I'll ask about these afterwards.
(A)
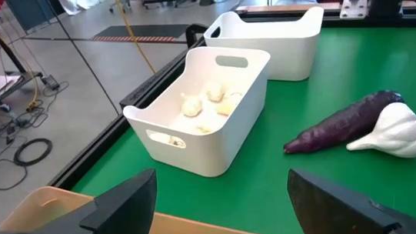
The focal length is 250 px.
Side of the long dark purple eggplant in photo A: right.
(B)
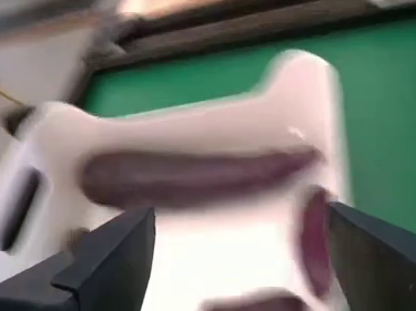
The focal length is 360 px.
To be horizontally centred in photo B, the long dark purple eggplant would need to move right.
